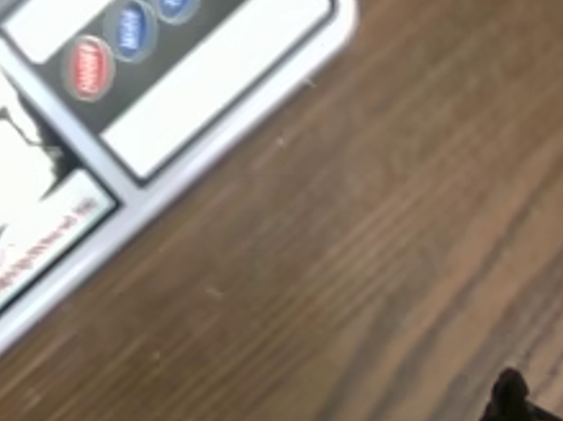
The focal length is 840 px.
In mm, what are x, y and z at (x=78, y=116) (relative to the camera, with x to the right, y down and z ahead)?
(-50, -23, 199)

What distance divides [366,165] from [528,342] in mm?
59

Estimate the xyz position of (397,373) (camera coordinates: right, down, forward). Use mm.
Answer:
(27, 40, 226)

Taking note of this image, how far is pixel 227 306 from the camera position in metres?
0.221

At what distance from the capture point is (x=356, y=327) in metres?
0.225

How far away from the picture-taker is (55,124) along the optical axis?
198mm

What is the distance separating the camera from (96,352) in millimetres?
216

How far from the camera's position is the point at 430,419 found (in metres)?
0.227

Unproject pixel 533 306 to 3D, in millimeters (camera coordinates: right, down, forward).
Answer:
(60, 23, 231)

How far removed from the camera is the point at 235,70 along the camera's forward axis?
0.207 meters

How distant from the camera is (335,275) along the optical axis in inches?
8.85

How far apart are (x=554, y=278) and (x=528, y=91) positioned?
0.048 metres

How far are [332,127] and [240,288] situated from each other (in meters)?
0.048

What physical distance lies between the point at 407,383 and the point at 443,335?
1.5 cm

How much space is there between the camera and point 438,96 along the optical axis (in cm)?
23.0

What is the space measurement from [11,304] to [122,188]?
3.9 centimetres

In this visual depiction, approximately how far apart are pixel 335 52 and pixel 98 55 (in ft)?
0.193

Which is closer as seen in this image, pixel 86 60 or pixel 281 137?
pixel 86 60

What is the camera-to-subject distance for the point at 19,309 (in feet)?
0.654
